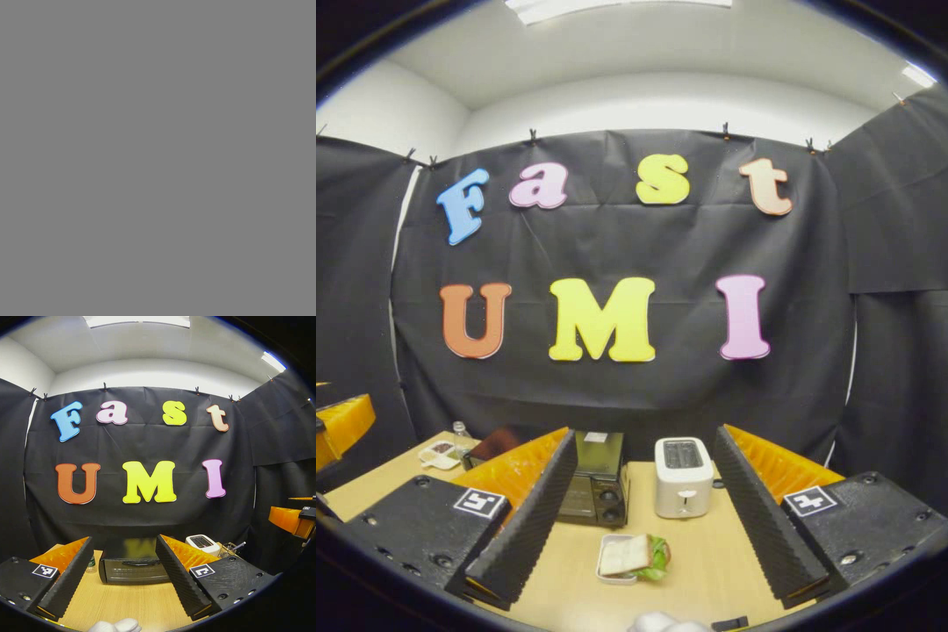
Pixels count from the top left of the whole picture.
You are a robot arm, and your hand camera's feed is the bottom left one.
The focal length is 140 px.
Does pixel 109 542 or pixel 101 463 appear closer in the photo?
pixel 109 542

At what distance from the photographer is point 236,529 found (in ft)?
3.001

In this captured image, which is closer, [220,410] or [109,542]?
[109,542]

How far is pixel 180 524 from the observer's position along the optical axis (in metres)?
0.849

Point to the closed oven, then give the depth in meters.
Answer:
(133,566), 0.381 meters

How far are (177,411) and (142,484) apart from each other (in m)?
0.687

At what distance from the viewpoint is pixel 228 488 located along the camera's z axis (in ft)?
3.115

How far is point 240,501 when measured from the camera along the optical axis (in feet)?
3.078

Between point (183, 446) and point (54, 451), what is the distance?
2.963ft

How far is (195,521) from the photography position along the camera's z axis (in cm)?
87.6

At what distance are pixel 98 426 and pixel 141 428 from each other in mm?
292

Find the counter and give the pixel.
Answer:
[128,605]

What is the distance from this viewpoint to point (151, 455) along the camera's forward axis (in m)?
0.904

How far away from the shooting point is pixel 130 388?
93.1cm

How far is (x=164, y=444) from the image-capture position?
928 millimetres

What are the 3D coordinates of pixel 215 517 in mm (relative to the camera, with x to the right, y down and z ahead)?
(424, 336, 903)

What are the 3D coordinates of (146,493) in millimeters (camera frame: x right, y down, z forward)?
(-70, 134, 857)

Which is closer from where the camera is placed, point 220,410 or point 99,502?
point 99,502

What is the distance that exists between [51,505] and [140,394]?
1.146 metres
